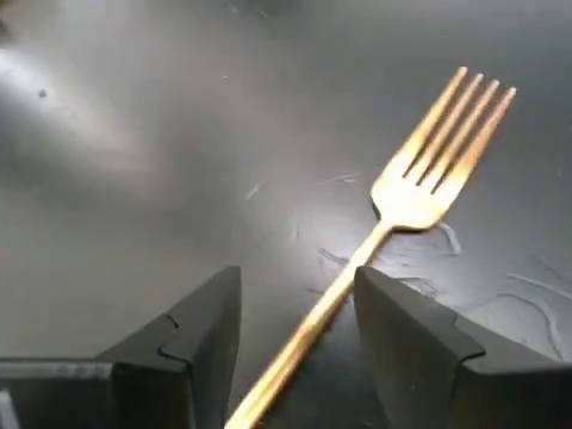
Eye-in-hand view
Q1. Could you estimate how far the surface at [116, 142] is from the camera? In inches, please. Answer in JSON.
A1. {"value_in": 7.5}

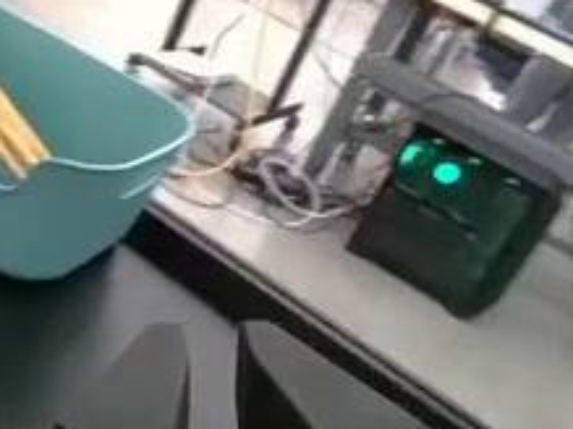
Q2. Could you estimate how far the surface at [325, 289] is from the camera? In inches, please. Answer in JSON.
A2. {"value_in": 99.8}

